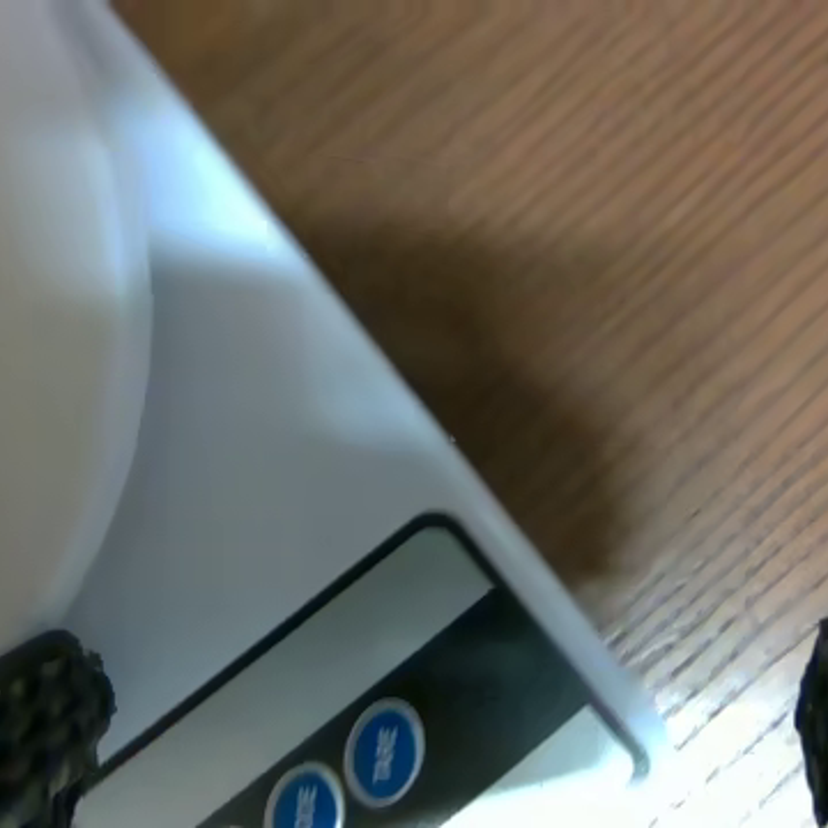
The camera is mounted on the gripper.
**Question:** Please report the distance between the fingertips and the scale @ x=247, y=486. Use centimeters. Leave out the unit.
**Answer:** 4

